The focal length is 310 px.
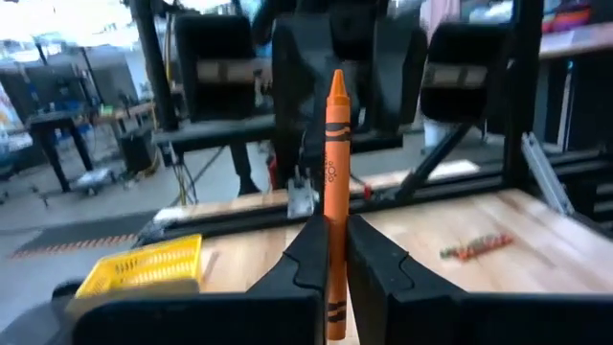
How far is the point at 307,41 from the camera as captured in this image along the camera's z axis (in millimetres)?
153

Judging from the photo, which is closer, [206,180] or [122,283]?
[122,283]

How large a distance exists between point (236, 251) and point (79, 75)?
411.6 centimetres

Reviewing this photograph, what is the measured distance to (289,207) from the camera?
0.616m

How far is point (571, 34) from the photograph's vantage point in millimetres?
1788

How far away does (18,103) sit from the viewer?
339.3 cm

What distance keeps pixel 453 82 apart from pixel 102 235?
3060mm

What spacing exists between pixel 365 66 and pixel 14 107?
15.349 feet

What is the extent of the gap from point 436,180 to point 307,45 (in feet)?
1.789

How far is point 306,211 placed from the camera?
58.8 centimetres

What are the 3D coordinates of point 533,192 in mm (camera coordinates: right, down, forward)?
(407, 31, 559)

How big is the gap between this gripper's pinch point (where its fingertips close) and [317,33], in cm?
10.3

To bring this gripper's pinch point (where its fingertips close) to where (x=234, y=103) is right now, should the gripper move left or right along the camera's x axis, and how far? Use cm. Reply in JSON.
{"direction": "left", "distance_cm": 5.6}

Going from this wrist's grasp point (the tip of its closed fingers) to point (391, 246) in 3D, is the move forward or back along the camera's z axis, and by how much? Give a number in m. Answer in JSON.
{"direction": "back", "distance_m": 0.030}

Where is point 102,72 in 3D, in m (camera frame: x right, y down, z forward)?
(-2.970, -1.475, 4.401)

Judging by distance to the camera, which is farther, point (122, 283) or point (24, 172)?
point (24, 172)

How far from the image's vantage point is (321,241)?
82mm

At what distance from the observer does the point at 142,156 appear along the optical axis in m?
3.914

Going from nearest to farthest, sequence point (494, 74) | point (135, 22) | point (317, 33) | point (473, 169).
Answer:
point (317, 33) → point (494, 74) → point (473, 169) → point (135, 22)

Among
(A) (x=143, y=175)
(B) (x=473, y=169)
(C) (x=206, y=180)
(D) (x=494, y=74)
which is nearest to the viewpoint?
(D) (x=494, y=74)

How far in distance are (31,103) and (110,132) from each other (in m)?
1.122

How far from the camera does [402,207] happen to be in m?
0.587

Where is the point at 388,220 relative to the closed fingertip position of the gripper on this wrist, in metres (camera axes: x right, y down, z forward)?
(0.130, 0.062, 0.442)

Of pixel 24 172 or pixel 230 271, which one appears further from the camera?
pixel 24 172

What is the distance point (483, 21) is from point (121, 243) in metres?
2.789

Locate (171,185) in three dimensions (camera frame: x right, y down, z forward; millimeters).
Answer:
(-1540, 113, 3469)

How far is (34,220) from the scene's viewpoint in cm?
306.5
